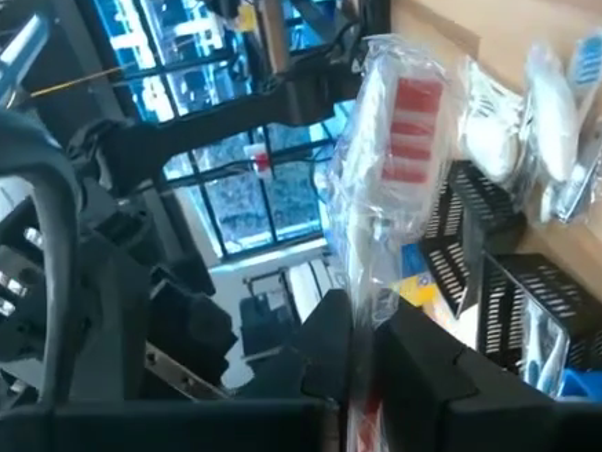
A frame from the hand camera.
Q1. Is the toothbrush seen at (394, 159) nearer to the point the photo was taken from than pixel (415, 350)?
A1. no

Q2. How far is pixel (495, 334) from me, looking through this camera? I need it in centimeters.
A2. 44.0 cm

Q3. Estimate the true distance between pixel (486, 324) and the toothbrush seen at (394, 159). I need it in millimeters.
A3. 393 mm

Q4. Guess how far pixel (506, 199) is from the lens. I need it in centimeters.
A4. 40.8 cm

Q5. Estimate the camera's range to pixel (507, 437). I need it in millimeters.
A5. 41 mm

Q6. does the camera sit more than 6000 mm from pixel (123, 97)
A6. no

